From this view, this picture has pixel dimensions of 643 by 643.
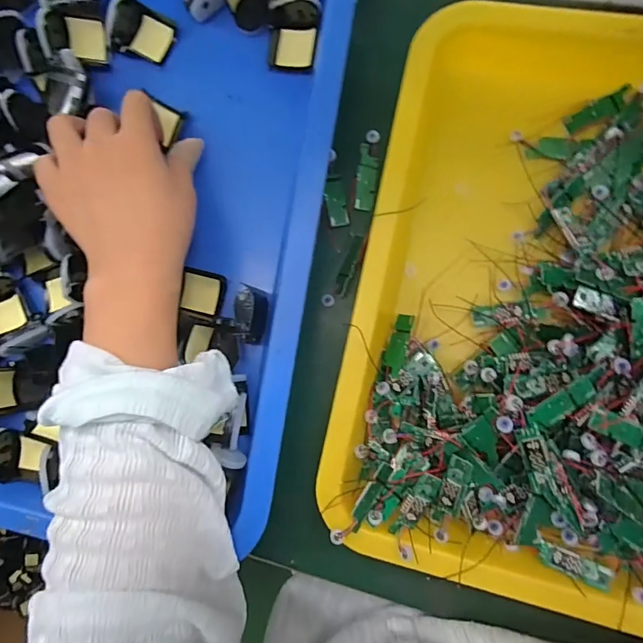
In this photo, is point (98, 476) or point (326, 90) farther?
point (326, 90)

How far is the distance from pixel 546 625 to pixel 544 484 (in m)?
0.10

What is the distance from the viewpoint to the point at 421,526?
0.874 feet

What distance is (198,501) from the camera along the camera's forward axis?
246 millimetres

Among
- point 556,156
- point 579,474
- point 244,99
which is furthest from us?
point 244,99

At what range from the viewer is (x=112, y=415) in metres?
0.22

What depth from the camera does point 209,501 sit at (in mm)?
251

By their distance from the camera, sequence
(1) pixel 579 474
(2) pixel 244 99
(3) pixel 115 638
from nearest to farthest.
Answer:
(3) pixel 115 638 → (1) pixel 579 474 → (2) pixel 244 99

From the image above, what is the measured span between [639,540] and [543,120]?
0.25 m

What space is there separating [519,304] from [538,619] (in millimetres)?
185

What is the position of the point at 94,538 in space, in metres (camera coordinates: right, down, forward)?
(-0.110, 0.104, 0.218)

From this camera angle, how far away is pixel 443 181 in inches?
11.43

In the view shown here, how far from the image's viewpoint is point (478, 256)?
0.29 meters

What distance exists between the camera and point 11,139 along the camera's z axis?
0.32 metres

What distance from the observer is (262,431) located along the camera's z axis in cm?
26.8

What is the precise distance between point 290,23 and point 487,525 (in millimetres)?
342

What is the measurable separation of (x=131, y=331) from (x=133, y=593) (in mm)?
127

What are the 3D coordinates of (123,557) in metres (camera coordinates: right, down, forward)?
(-0.096, 0.114, 0.220)

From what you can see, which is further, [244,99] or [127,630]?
[244,99]

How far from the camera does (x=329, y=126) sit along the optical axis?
0.27m

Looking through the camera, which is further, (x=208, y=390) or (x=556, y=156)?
(x=556, y=156)

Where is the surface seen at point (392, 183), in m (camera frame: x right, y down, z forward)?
(0.042, -0.083, 0.270)
